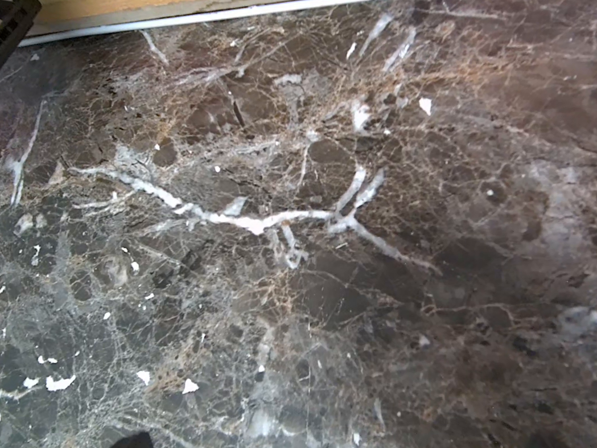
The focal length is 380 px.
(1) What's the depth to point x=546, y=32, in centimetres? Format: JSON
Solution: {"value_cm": 15.6}
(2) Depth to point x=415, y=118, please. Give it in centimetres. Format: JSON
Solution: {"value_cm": 17.2}
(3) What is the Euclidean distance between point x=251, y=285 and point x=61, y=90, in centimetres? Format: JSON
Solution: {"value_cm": 20.5}
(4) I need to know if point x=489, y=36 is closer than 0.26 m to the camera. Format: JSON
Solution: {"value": true}
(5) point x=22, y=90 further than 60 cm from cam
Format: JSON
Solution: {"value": false}
